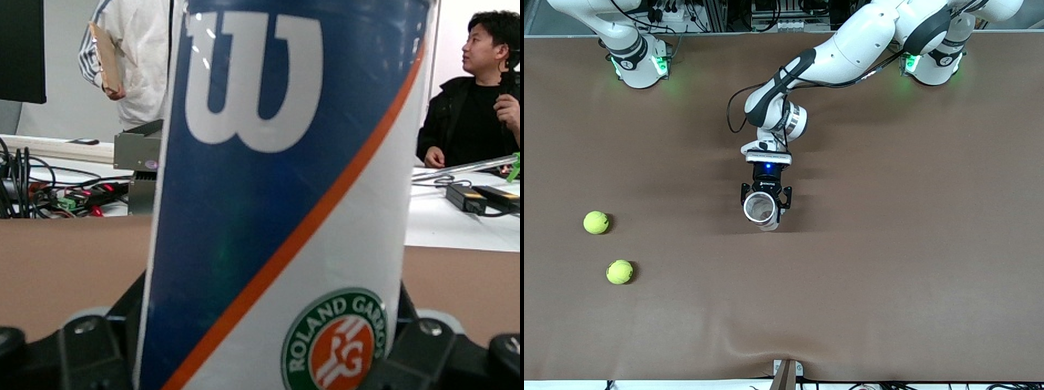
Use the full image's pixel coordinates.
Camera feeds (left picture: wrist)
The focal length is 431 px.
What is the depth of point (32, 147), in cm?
97.4
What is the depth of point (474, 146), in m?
1.50
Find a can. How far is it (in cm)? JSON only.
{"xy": [286, 174], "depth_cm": 9.5}
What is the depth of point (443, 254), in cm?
55.5
